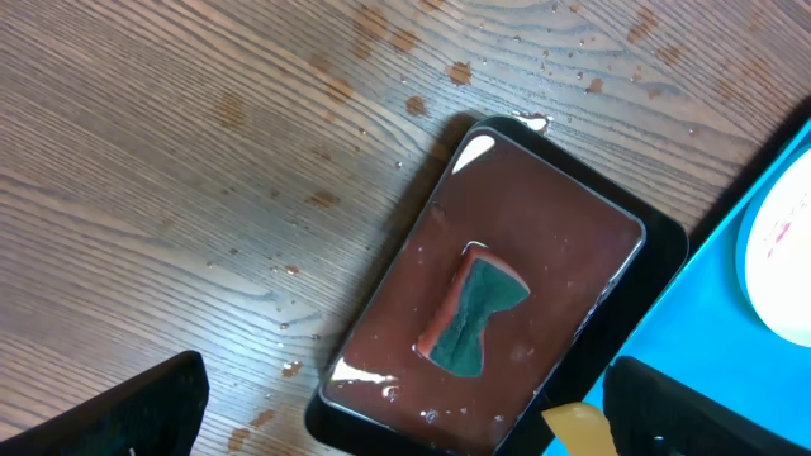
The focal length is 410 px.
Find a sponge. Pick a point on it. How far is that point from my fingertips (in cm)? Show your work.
Where the fingertips would meet: pixel (403, 374), depth ~ 9.5 cm
Sponge: pixel (488, 290), depth ~ 32.0 cm
Forward = object depth - fingertip depth = 32.0 - 9.5 = 22.5 cm
Right of the fingertips ~ 6.4 cm
Down from the fingertips ~ 1.4 cm
Total distance = sqrt(forward**2 + right**2 + down**2) = sqrt(22.5**2 + 6.4**2 + 1.4**2) = 23.4 cm
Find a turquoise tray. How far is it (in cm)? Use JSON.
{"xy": [702, 340], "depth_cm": 35.7}
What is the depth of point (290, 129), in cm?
28.6
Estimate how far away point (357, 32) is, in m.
0.275
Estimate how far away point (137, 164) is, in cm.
28.2
